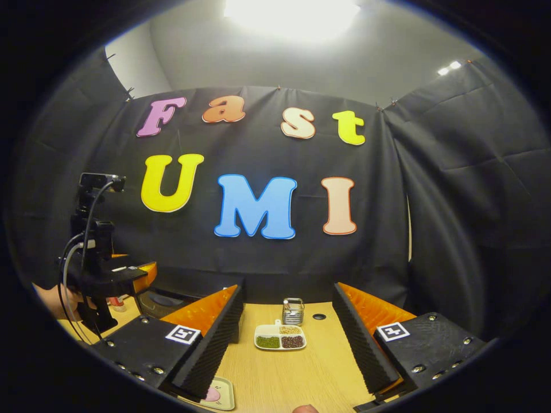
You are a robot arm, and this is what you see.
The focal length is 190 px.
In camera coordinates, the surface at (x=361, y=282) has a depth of 690 mm.
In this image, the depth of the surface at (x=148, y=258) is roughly 648 mm.
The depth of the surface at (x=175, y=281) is 462 mm.
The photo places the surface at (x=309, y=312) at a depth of 600 mm.
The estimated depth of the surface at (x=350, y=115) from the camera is 861 mm.
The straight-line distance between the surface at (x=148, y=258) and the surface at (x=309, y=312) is 729 mm.
